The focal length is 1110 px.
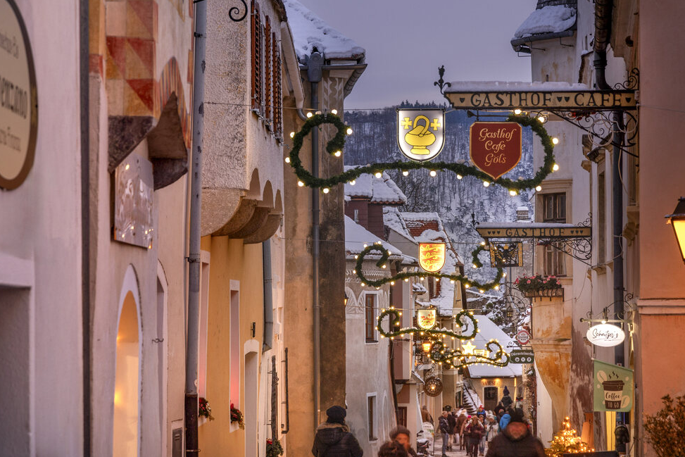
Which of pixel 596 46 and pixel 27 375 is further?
pixel 596 46

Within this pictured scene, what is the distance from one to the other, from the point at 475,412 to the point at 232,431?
39.0 meters

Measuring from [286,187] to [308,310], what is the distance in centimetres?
282

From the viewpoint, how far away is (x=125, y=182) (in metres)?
7.77

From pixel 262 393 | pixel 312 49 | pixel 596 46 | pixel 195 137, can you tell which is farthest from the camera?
pixel 312 49

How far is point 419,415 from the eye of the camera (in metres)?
50.4

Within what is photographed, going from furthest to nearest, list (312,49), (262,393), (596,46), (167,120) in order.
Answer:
(312,49) → (262,393) → (596,46) → (167,120)

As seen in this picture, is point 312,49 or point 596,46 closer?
point 596,46

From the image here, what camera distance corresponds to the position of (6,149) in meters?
4.82

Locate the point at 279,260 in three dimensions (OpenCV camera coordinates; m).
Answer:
(-1.32, 0.68, 23.34)

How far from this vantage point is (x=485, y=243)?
2333 cm

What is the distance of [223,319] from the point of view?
15.6 meters

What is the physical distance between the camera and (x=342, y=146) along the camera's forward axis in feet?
55.0

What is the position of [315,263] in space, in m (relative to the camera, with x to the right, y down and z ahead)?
(-0.60, 0.77, 24.77)

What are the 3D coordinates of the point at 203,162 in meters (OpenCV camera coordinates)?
(-1.60, -0.76, 12.77)

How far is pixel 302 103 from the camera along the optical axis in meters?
24.1

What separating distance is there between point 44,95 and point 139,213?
2.72 meters

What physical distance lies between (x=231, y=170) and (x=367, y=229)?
29.9 metres

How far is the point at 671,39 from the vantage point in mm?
11123

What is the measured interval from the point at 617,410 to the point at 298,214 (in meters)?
12.2

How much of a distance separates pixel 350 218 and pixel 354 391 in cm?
731

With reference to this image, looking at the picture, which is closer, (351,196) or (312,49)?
(312,49)

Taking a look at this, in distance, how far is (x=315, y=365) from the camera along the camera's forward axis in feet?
81.3
